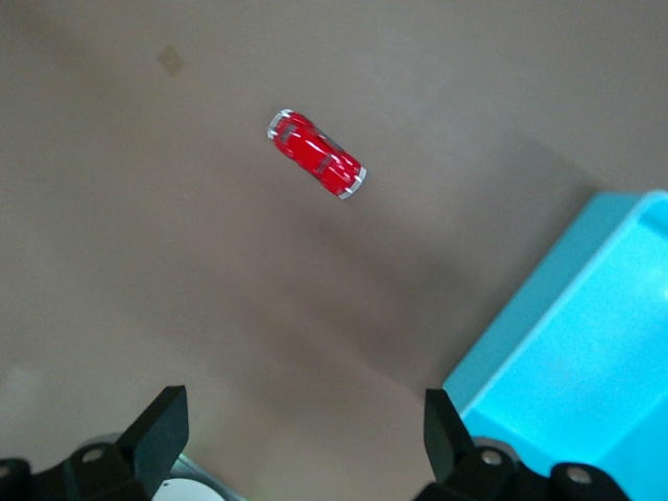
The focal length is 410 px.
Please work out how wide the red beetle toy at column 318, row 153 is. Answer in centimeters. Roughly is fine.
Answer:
about 4 centimeters
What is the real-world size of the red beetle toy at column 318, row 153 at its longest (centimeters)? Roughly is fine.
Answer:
about 12 centimeters
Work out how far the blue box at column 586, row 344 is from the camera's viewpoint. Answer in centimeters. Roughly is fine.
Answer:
about 48 centimeters
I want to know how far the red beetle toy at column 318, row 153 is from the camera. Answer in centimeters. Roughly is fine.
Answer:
about 43 centimeters
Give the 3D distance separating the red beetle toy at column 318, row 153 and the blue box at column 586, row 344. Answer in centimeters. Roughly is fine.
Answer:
about 39 centimeters
